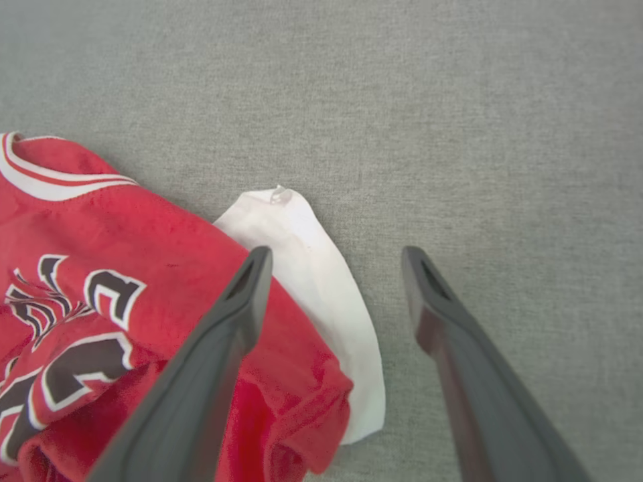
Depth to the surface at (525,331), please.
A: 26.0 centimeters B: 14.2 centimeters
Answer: B
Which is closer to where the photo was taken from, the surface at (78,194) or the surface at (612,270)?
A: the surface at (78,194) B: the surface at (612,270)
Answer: B
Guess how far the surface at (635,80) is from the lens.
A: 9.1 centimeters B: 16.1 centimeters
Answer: B
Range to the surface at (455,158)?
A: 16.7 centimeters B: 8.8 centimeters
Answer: A
